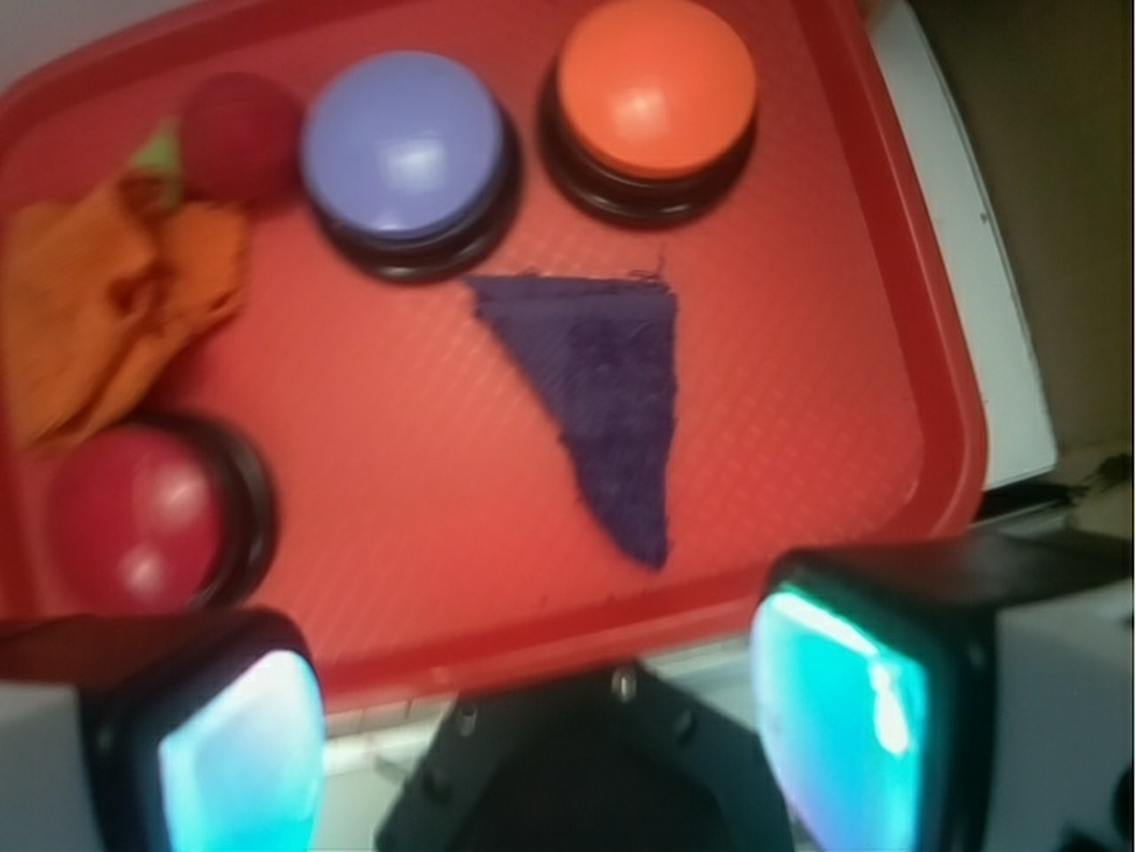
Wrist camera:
[request] Looking from the camera, where would a wedge on the red ball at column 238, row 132 stop it from drifting sideways into the orange button at column 657, row 78, left or right?
[reply] right
[request] If I want a cropped picture showing the orange button at column 657, row 78 without the red ball, should I cut from the right or left side?
[reply] left
